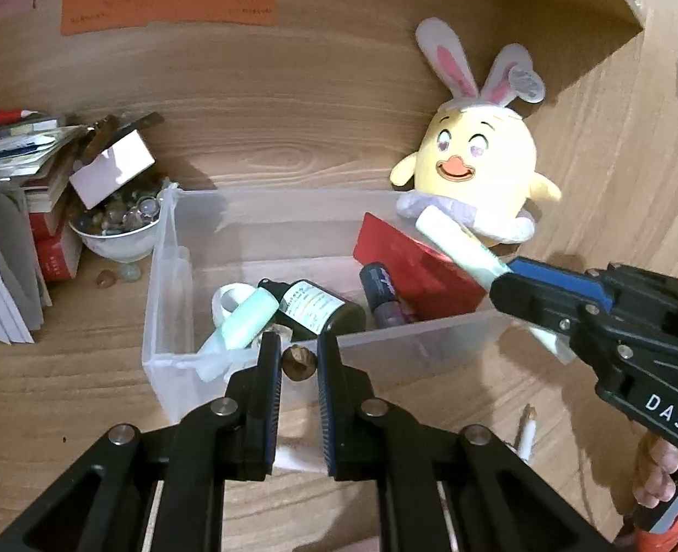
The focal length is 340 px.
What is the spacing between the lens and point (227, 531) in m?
0.140

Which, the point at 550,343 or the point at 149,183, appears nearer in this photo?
the point at 550,343

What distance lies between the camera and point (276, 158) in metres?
0.360

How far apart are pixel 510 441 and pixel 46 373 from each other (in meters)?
0.356

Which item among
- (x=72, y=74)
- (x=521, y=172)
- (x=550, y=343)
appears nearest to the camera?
(x=550, y=343)

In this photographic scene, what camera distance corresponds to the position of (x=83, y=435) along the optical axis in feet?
0.497

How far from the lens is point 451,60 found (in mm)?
320

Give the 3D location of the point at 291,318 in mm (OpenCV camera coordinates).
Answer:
(-32, 29, 225)

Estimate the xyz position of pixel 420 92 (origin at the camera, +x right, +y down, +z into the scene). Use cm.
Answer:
(11.0, -23.0, 37.6)

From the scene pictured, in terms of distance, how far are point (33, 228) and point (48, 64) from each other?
0.162 m

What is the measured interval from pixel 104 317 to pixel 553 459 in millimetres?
387

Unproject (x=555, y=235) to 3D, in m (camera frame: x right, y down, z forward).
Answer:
(0.280, -0.046, 0.365)

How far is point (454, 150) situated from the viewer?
0.336 metres

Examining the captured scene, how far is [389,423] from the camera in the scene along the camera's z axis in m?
0.075

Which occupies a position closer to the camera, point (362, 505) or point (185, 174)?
point (362, 505)

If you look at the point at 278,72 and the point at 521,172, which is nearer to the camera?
the point at 278,72

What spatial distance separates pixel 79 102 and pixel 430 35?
38.2 cm

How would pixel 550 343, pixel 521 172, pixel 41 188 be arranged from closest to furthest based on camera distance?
1. pixel 550 343
2. pixel 41 188
3. pixel 521 172

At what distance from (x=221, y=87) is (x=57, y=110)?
171 mm

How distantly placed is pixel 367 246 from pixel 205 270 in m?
0.156

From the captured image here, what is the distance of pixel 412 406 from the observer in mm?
231

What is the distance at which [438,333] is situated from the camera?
19.8 cm

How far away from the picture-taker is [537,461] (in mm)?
202
